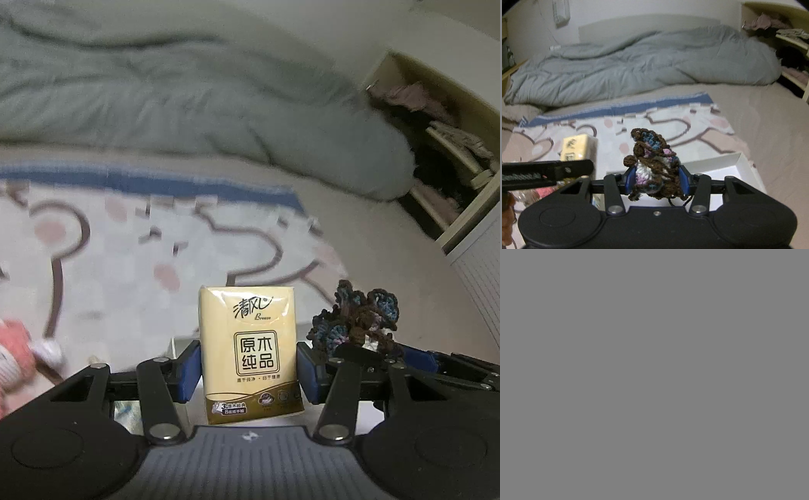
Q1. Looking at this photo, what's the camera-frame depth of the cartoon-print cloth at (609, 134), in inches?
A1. around 17.2in

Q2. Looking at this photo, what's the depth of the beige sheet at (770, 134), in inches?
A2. around 15.7in

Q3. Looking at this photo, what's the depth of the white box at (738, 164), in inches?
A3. around 12.0in

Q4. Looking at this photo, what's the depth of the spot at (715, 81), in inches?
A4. around 26.1in

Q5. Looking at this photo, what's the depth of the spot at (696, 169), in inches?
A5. around 12.1in

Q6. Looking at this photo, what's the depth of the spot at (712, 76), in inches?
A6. around 25.7in

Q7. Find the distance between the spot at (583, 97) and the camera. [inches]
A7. around 24.1in

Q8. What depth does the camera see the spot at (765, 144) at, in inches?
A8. around 14.7in

